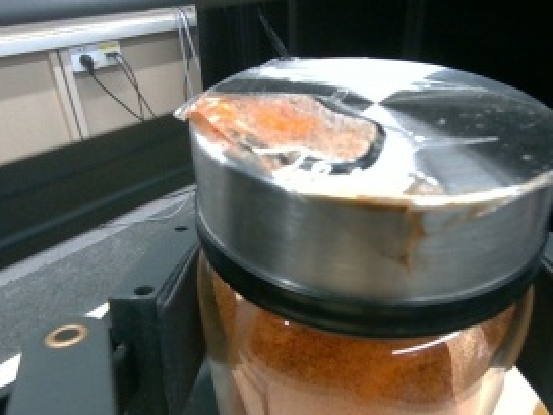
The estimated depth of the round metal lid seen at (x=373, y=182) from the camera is 50 millimeters.
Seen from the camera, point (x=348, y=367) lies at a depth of 60 millimeters.
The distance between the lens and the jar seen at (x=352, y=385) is 61 millimeters.
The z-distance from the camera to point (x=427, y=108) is 69 millimeters.
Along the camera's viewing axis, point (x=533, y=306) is 78 millimeters out.
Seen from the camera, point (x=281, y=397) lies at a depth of 68 millimeters.
